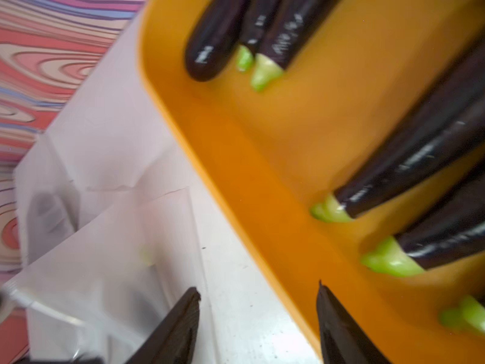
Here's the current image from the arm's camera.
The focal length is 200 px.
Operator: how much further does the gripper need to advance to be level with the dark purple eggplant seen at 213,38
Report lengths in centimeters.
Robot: 17.2 centimeters
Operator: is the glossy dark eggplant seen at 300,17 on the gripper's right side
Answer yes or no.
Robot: yes
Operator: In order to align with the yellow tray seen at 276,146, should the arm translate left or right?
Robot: right
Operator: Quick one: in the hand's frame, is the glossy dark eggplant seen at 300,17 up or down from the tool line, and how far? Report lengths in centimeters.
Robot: 12.4 centimeters up
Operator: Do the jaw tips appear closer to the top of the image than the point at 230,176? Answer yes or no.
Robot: no
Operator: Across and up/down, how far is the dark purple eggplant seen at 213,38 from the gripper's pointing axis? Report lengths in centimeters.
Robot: 4.6 centimeters to the left / 11.5 centimeters up
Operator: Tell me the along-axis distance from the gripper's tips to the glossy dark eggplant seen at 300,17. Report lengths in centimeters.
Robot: 13.1 centimeters
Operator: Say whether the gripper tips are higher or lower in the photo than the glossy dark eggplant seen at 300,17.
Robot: lower
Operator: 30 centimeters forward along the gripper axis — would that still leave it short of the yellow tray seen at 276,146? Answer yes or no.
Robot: no
